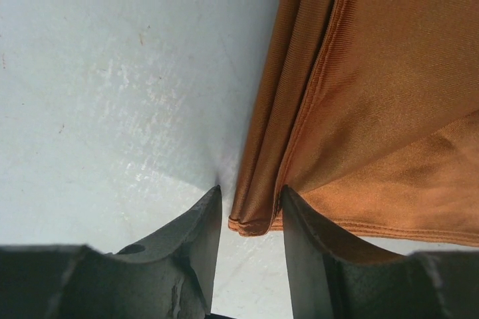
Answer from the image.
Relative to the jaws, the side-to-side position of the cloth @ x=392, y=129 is 6.2 cm to the right.
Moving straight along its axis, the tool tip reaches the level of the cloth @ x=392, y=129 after 0.8 cm.
